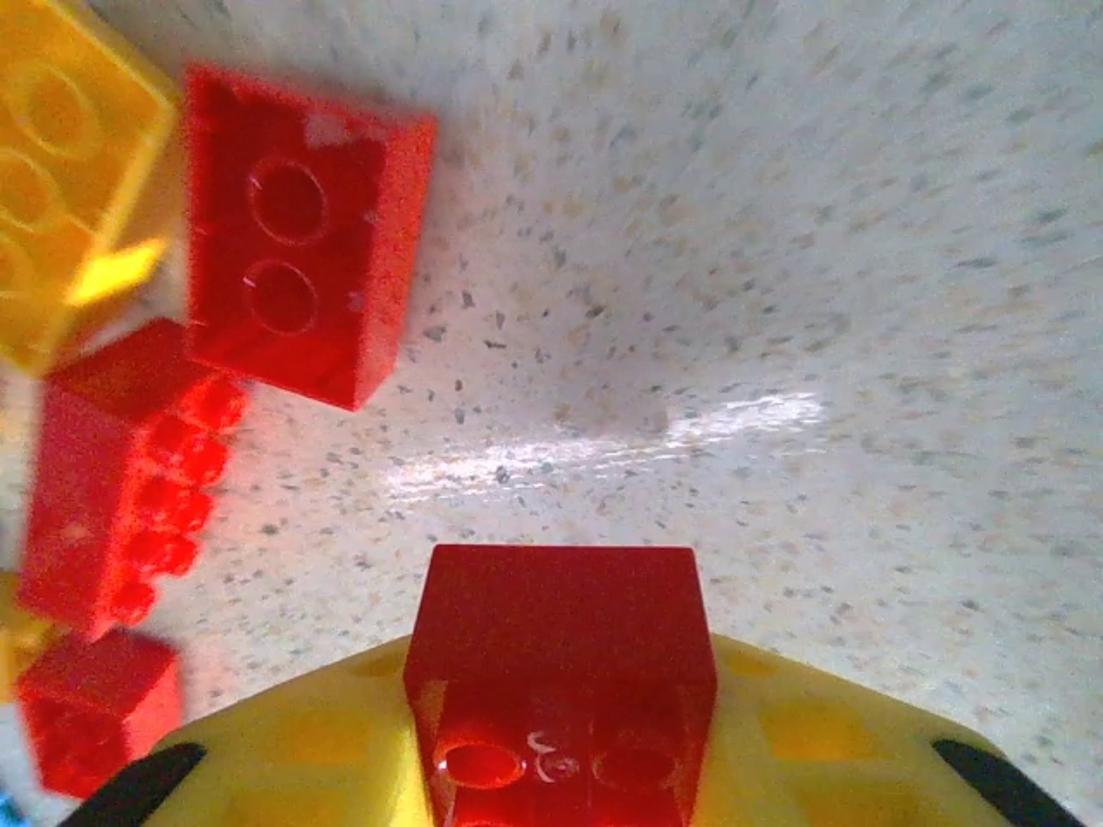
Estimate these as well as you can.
width (the two-hole red block) = 4 centimeters
farther item, the red lego vs the yellow brick = The yellow brick
